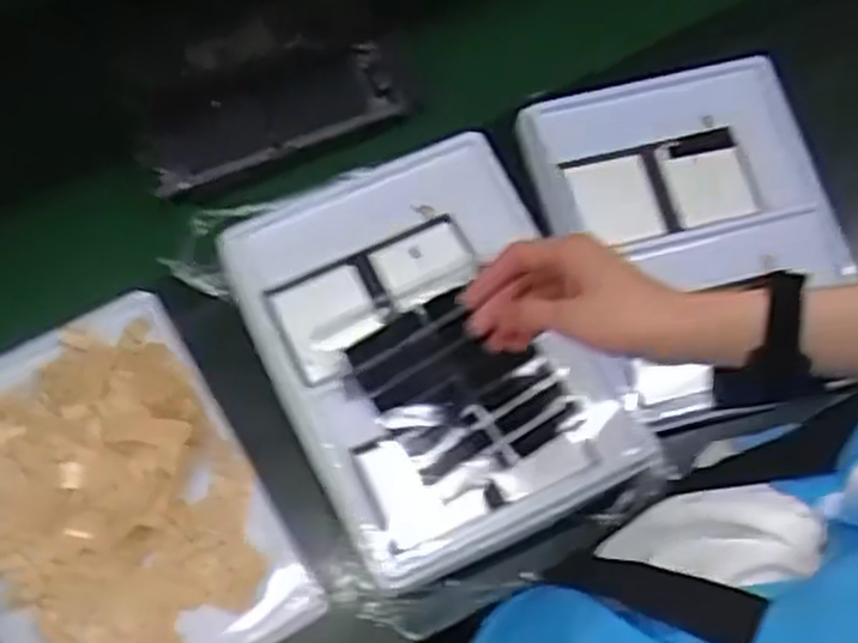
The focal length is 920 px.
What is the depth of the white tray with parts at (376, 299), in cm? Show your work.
Opposite edges: (347, 177), (526, 538)
Physical size ≈ 33.8 cm
Size in pixels = √((526 − 347)² + (538 − 177)²) = 403 px
Depth = focal length × physical size / size in pixels = 920 × 33.8 / 403 = 77.2 cm
